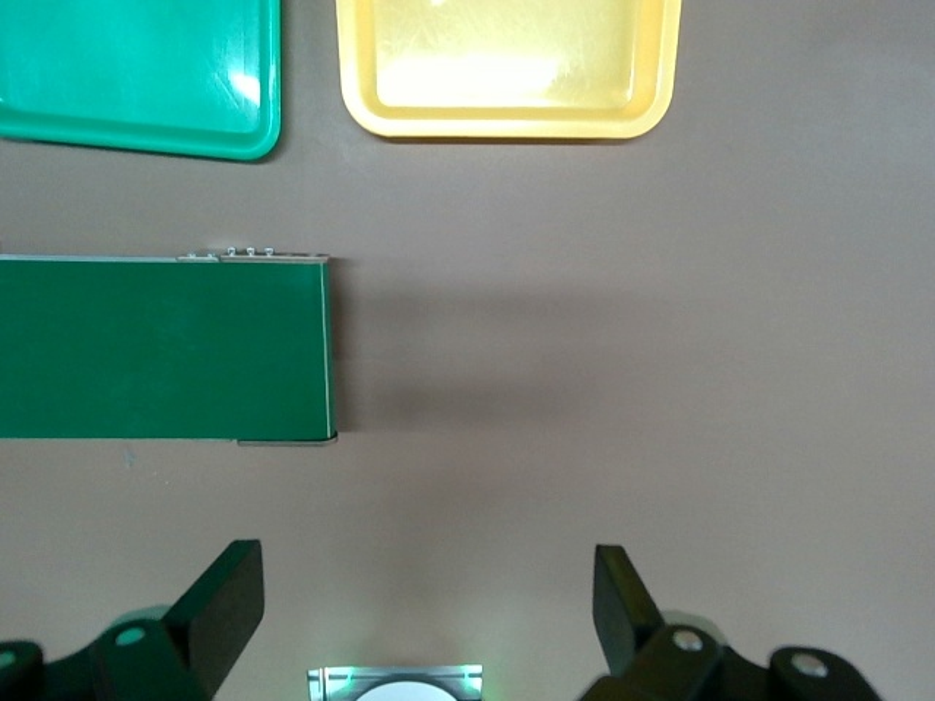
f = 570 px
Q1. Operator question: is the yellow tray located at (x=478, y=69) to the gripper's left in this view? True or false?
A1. False.

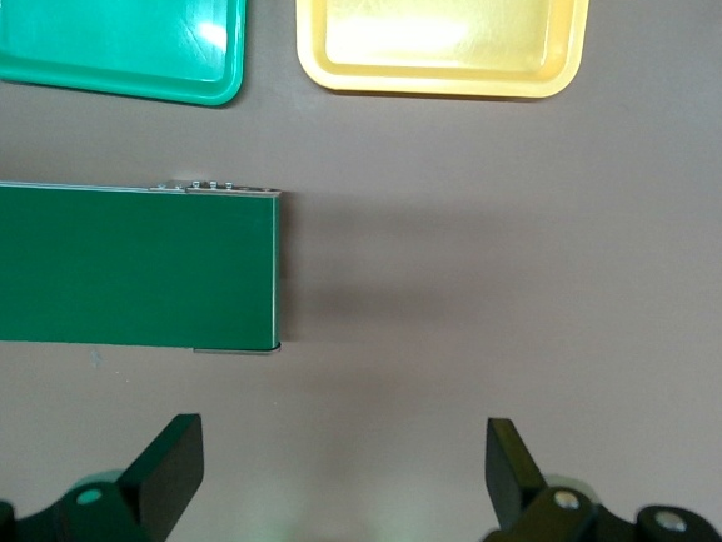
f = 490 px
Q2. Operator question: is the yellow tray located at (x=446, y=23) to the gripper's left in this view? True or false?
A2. False.

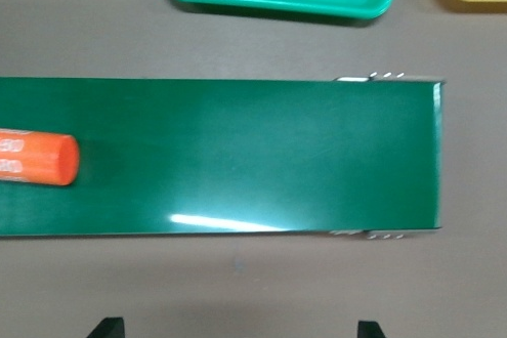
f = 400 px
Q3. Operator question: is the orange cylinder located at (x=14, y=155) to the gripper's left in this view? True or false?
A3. True.

